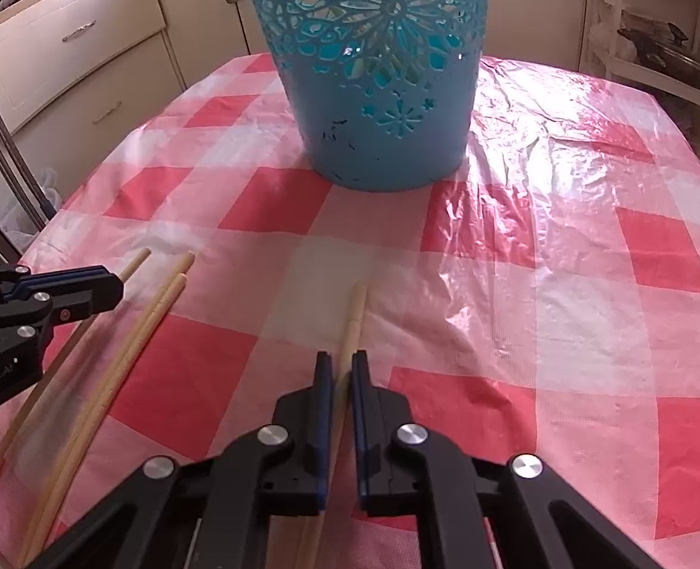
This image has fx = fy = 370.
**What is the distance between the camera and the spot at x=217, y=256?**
~17.6 centimeters

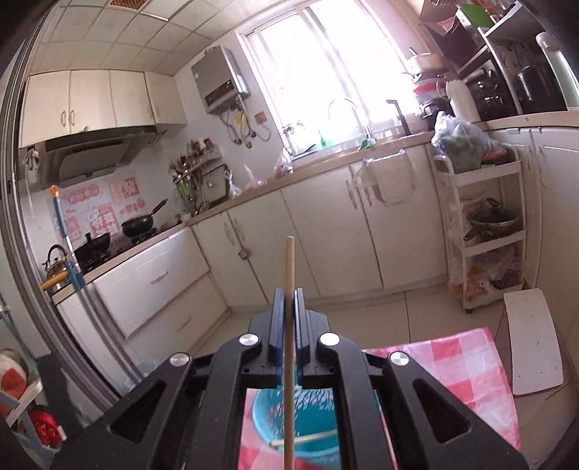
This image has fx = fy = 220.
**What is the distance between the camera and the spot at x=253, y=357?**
~7.5 centimeters

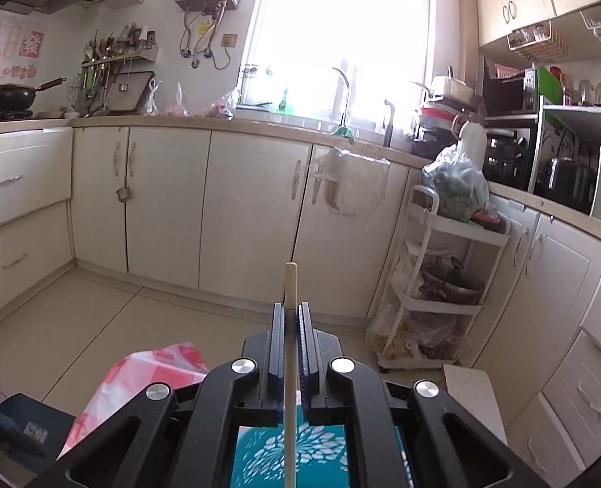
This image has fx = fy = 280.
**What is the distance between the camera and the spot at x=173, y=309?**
~105.9 centimeters

